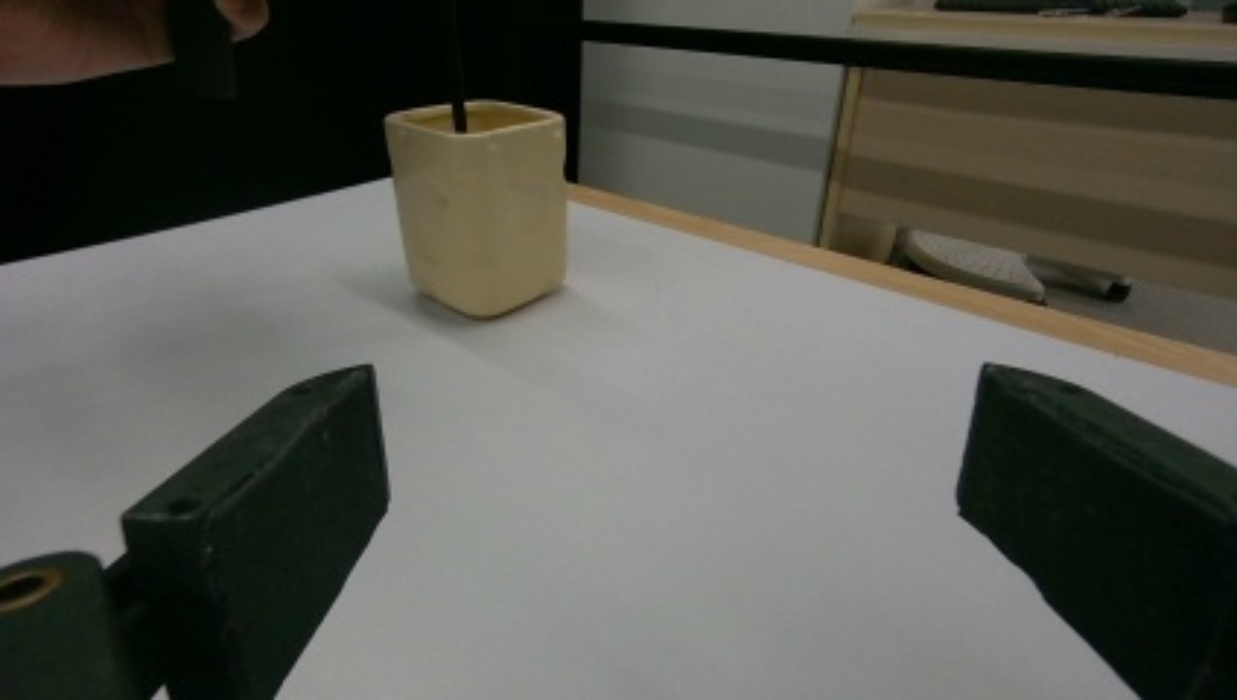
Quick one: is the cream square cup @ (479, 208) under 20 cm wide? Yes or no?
Yes.
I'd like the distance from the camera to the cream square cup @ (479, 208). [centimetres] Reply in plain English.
Seen from the camera, the cream square cup @ (479, 208) lies at a depth of 33.7 cm.
